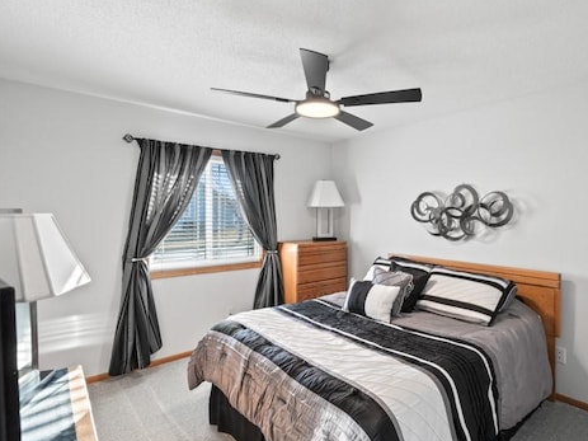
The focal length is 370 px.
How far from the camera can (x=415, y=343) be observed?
222 centimetres

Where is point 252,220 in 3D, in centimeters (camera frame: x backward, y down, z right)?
(-419, 0, -44)

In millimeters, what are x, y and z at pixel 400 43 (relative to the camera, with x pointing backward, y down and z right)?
(-2064, -1025, 626)

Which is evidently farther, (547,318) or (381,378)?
(547,318)

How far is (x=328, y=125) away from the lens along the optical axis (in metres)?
3.95

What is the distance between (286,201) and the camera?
4495 mm

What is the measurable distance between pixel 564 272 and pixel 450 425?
173cm

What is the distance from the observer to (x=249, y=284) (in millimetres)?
4246

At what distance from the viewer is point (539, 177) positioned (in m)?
2.77

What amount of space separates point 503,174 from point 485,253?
0.71m

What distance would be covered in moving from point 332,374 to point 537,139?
2458mm

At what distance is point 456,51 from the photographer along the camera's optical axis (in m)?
2.13

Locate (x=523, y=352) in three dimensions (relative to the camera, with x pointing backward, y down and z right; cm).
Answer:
(-235, 90, 157)

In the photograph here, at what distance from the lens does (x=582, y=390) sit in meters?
2.55

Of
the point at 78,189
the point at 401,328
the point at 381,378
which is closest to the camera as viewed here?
the point at 381,378

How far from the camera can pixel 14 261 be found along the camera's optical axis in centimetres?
133

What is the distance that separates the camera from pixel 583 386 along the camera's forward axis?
2547 millimetres

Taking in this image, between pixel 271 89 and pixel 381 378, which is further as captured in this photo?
pixel 271 89

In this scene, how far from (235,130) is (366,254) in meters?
2.06

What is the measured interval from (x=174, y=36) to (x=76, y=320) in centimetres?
248

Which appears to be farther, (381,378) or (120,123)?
(120,123)

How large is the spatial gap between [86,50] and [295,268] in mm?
2664

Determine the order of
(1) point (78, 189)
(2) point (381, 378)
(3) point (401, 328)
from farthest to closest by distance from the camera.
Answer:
(1) point (78, 189) > (3) point (401, 328) > (2) point (381, 378)
